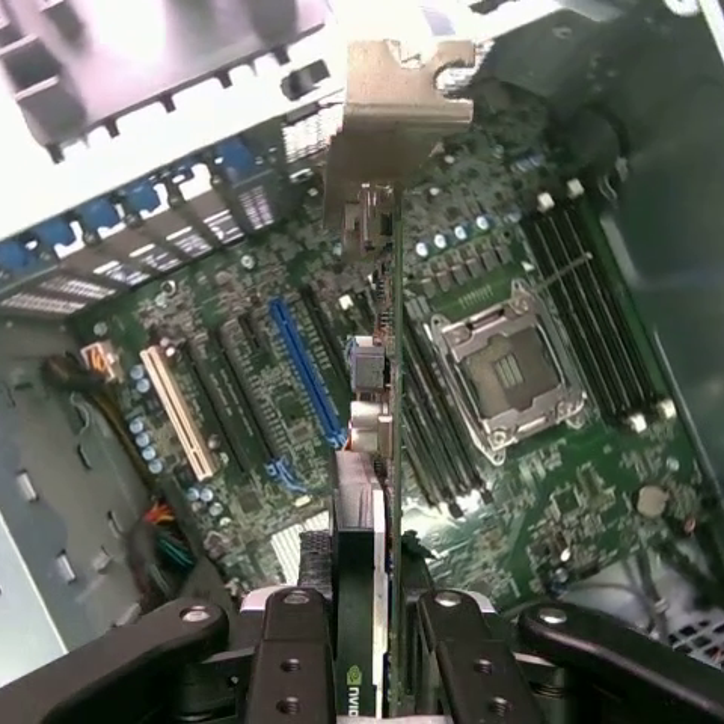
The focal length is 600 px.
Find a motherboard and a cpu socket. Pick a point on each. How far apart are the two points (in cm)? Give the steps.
Motherboard: pixel (551, 463), depth: about 37.5 cm
Cpu socket: pixel (507, 368), depth: about 37.1 cm
Offset across the image: about 6.7 cm
Depth offset = 37.5 - 37.1 = 0.4 cm
Straight-line distance = sqrt(offset across the image^2 + depth offset^2) = sqrt(6.7^2 + 0.4^2) = 6.7 cm
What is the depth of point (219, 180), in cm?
25.5
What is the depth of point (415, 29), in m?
0.217
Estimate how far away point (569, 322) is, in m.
0.369
